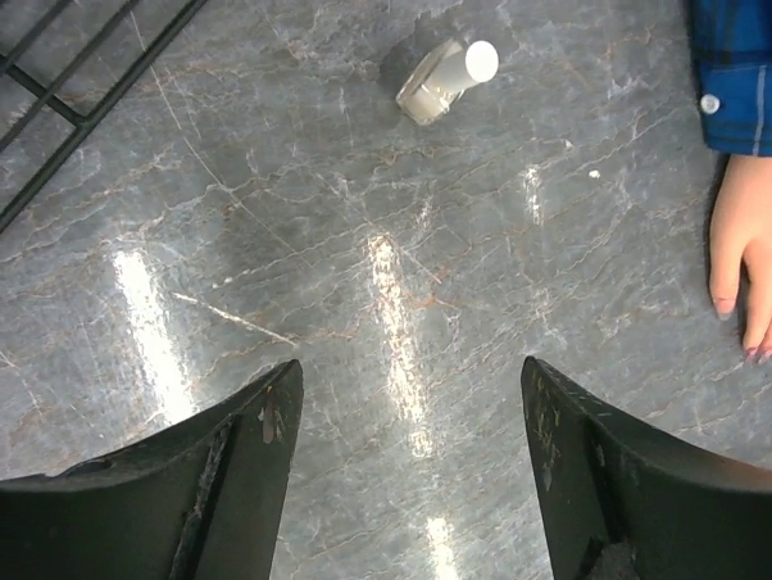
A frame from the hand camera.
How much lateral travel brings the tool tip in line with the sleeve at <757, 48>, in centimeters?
Around 19.8 centimeters to the right.

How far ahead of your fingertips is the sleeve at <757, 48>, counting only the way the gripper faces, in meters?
Approximately 0.219 meters.

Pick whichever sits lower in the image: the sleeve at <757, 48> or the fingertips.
The fingertips are lower in the image.

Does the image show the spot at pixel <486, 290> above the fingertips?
Yes.

